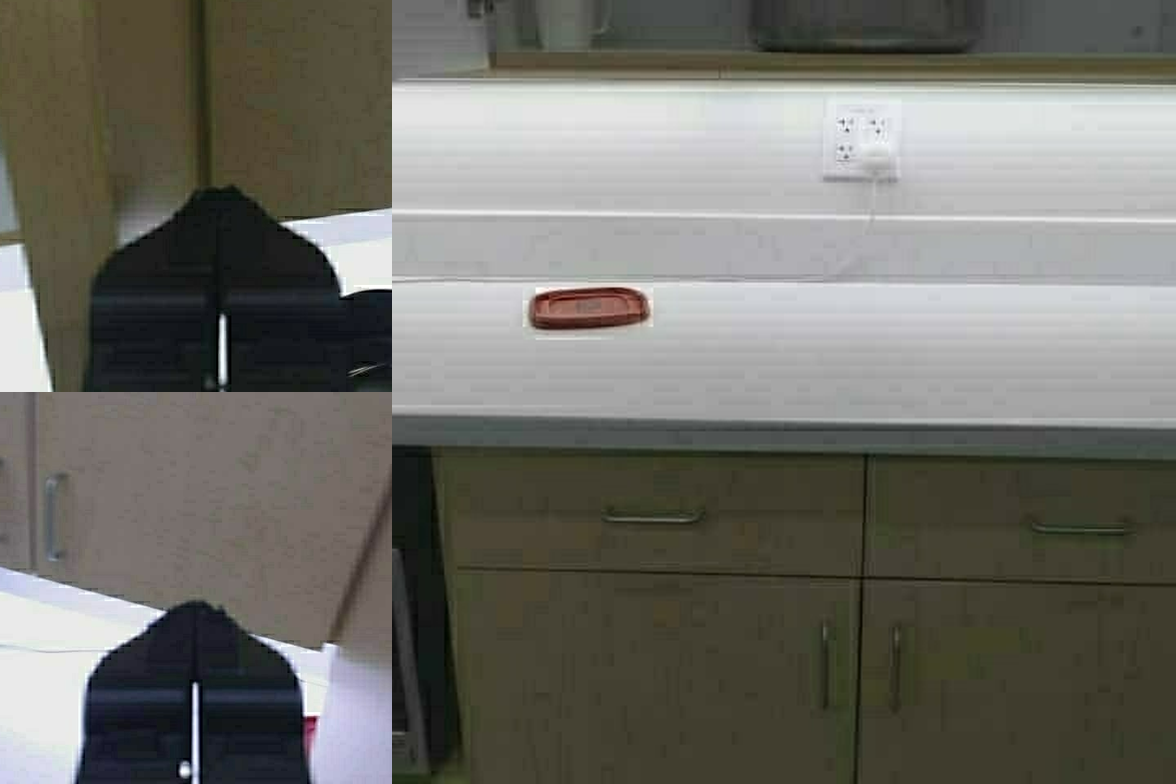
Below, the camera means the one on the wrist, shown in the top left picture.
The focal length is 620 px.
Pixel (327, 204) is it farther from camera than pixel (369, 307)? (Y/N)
N

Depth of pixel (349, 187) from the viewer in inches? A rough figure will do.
25

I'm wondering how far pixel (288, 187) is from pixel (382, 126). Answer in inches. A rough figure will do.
4

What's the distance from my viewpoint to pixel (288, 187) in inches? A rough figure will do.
24

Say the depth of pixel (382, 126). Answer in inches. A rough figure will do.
23

